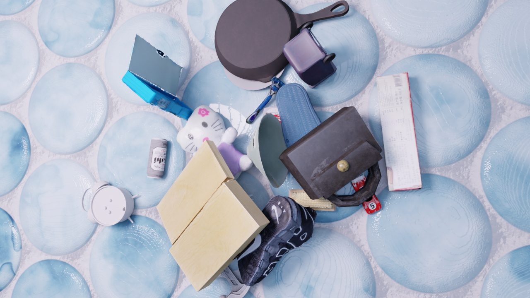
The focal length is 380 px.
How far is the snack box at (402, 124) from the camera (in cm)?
89.4
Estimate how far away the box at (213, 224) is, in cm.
88.1
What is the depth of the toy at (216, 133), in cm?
96.6
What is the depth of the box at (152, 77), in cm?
92.6
